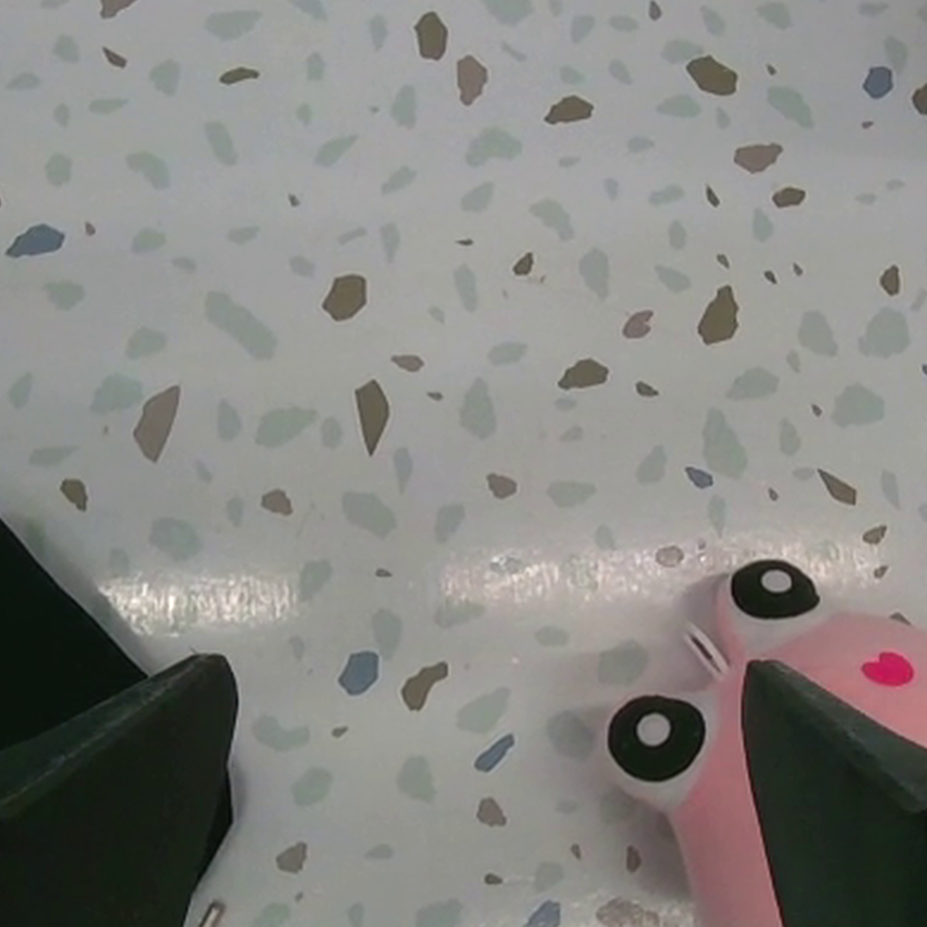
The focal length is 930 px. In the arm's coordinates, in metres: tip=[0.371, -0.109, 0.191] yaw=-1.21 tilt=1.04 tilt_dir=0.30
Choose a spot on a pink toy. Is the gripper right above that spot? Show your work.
Pink toy: pixel (673, 747)
Where the gripper would land: (452, 696)
Offset right in the image ≈ 0.062 m
Offset up in the image ≈ -0.015 m
Image right, in the arm's axes = (cos(yaw), sin(yaw)) = (cos(-1.21), sin(-1.21)) = (0.353, -0.936)
Image up, in the arm's axes = (-sin(yaw), cos(yaw)) = (0.936, 0.353)
Move = offset right × image right + offset up × image up = 0.062 × (0.353, -0.936) + (-0.015) × (0.936, 0.353) = (0.008, -0.063) m
Target = tip + move = (0.371, -0.109) + (0.008, -0.063) = (0.379, -0.172) m
Length of the move = √(0.008² + (-0.063)²) = 0.064 m
Lined up (within 0.02 m)? 0.064 ≥ 0.02, so no
